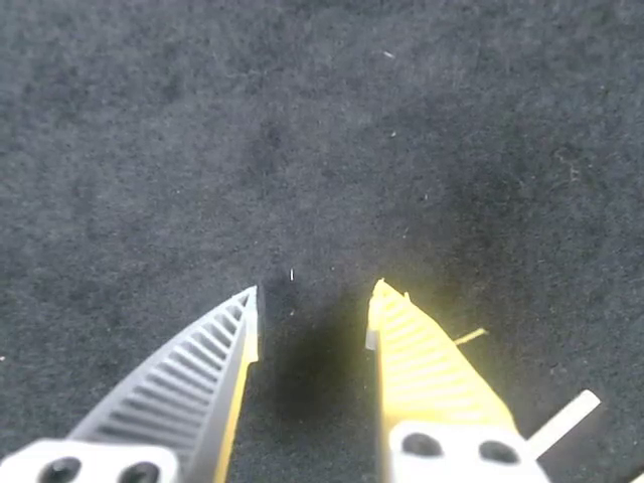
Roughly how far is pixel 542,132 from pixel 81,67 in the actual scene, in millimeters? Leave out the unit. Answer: 120
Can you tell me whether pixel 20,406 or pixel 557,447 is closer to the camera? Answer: pixel 20,406
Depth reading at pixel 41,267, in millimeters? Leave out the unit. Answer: 124
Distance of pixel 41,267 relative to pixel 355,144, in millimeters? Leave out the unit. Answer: 91
